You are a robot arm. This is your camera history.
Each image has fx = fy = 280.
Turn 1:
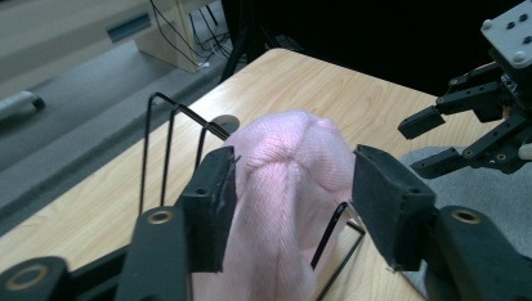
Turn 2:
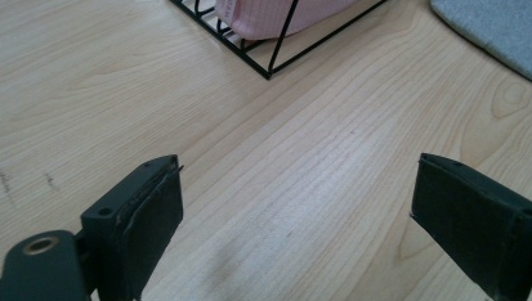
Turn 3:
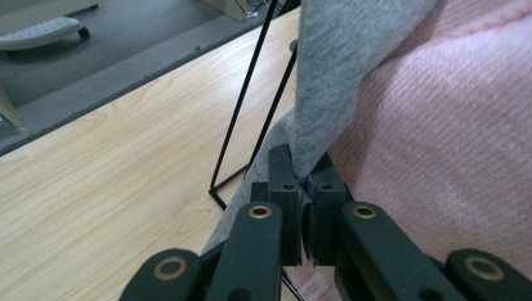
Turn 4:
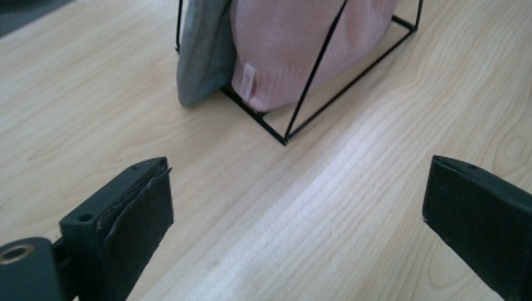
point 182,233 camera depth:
0.2 m.
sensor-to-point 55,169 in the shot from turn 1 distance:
1.2 m.
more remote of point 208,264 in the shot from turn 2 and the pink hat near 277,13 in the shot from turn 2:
The pink hat near 277,13 in the shot from turn 2.
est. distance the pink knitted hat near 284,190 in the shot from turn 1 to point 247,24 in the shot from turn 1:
1.4 m.
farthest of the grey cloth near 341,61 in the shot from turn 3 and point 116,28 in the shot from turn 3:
Point 116,28 in the shot from turn 3.
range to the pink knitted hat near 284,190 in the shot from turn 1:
0.1 m.
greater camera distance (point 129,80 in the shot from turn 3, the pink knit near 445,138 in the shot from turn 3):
Point 129,80 in the shot from turn 3.
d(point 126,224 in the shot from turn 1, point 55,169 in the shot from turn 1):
1.1 m.
